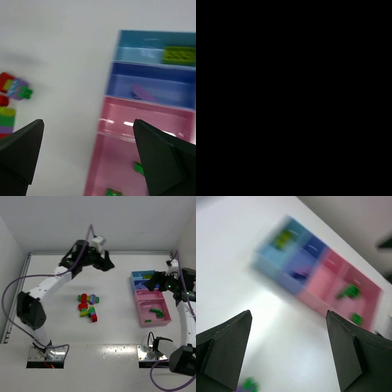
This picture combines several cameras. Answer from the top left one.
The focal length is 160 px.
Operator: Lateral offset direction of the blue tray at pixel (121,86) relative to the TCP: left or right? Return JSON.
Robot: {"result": "right"}
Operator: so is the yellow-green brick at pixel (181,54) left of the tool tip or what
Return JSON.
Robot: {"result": false}
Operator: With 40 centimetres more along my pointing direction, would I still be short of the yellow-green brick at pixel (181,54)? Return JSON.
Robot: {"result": false}
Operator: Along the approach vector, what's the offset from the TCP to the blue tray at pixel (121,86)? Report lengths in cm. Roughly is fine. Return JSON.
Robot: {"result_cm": 20}
